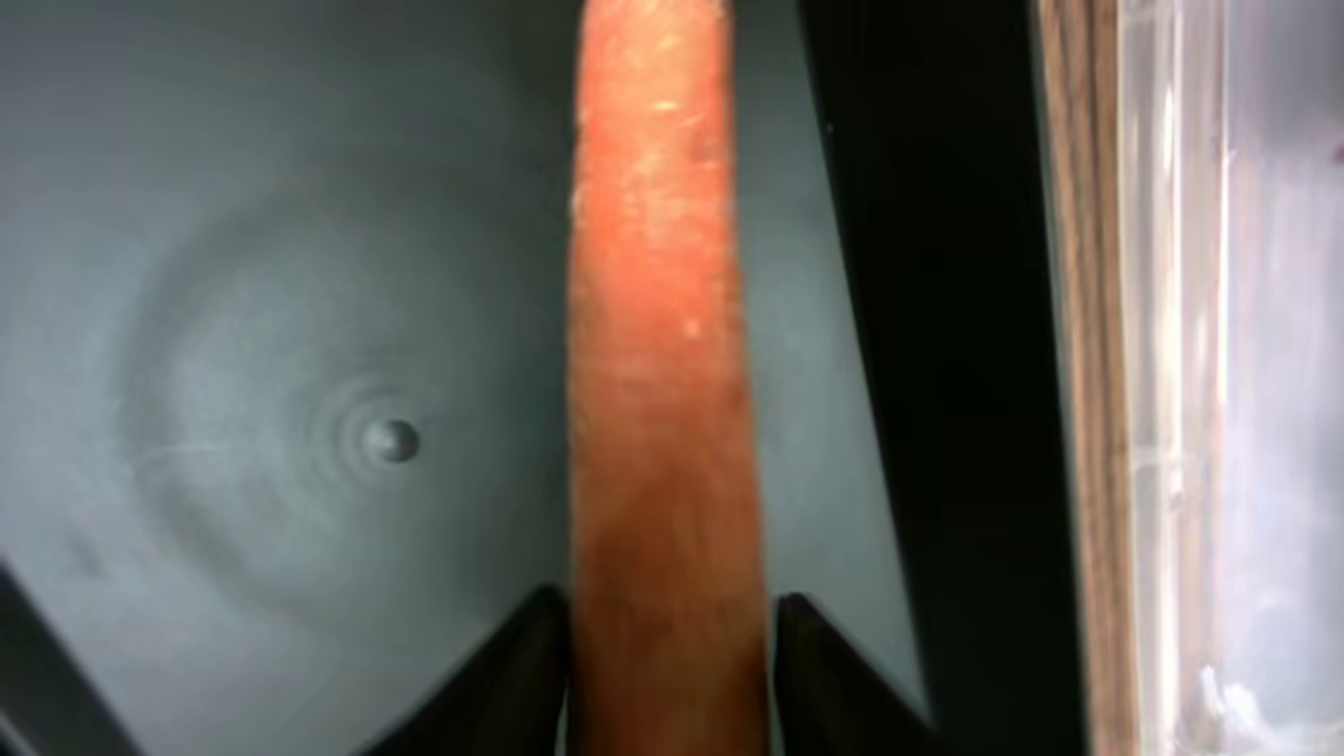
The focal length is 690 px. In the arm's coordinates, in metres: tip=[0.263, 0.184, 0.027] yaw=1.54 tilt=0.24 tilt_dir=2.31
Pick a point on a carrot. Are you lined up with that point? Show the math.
Carrot: pixel (668, 580)
Where the gripper would land: (666, 621)
Offset right in the picture: about -0.002 m
Offset up in the picture: about 0.016 m
Picture right, in the arm's axes = (cos(yaw), sin(yaw)) = (cos(1.54), sin(1.54)) = (0.031, 1.000)
Picture up, in the arm's axes = (-sin(yaw), cos(yaw)) = (-1.000, 0.031)
Move = offset right * picture right + offset up * picture up = -0.002 * (0.031, 1.000) + 0.016 * (-1.000, 0.031) = (-0.016, -0.002) m
New position = tip + move = (0.263, 0.184) + (-0.016, -0.002) = (0.247, 0.182) m
Length of the move = sqrt((-0.016)^2 + (-0.002)^2) = 0.016 m
Lined up (within 0.02 m)? 0.016 < 0.02, so yes
